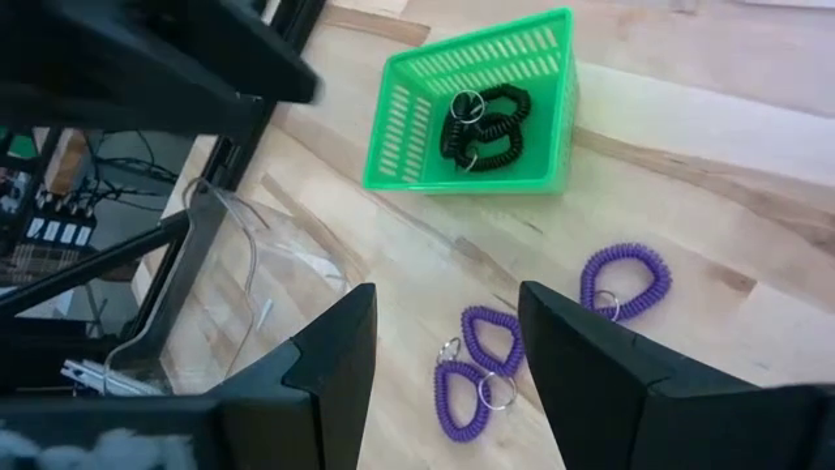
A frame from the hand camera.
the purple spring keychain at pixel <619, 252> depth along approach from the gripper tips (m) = 0.142
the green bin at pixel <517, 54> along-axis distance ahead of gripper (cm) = 22.7
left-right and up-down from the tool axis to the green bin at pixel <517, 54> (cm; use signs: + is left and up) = (-6.1, 6.9)
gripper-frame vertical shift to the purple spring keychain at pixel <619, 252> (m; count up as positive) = -0.046
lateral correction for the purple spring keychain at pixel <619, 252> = right
